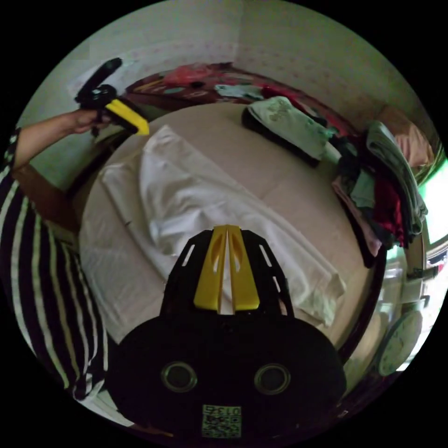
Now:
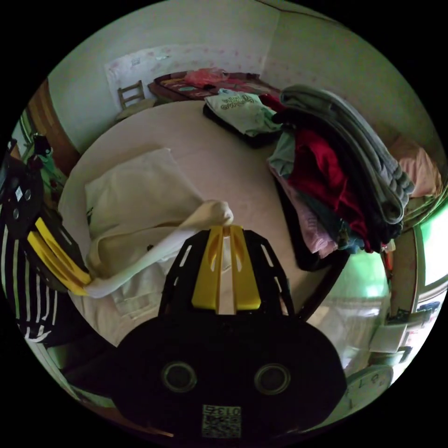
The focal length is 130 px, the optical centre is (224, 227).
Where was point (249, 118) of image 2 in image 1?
[305, 133]
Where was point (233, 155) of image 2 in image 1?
[306, 181]
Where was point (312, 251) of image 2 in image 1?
[374, 255]
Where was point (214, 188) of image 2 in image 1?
[314, 228]
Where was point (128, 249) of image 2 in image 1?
hidden
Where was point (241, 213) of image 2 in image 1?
[336, 244]
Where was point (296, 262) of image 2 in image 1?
[364, 265]
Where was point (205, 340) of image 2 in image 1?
on the gripper
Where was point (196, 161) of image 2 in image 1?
[284, 198]
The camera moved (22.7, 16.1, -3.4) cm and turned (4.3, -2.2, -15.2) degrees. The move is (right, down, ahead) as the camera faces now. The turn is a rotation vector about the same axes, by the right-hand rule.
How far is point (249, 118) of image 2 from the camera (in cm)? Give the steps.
Match in image 1: (305, 133)
Lens distortion: too large to triangulate
Depth: about 31.6 cm
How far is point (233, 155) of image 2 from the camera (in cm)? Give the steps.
Match in image 1: (306, 181)
Lens distortion: too large to triangulate
Depth: about 33.0 cm
